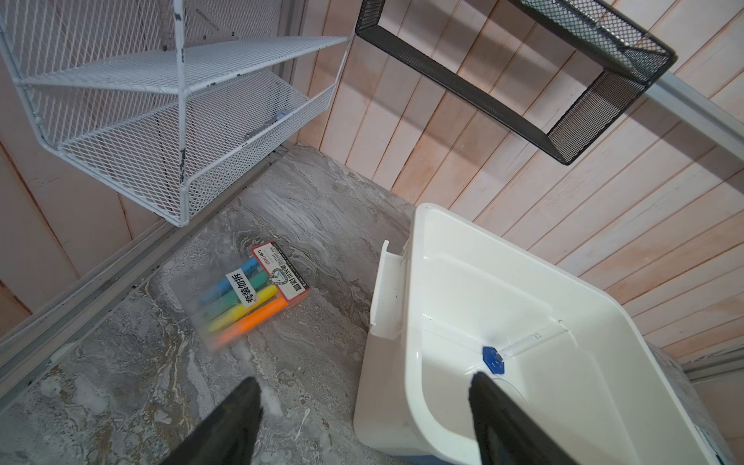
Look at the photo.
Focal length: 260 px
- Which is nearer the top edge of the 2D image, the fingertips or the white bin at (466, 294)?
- The white bin at (466, 294).
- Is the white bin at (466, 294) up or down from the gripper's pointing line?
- Down.
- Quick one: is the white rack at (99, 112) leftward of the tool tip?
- Yes.
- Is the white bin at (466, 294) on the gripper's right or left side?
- Right.
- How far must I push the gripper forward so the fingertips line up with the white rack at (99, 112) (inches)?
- 7.6 in.
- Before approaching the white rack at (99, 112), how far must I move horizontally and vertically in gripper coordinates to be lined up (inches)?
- Left: 9.0 in / up: 3.1 in.
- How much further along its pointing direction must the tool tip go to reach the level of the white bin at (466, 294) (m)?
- 0.253 m.
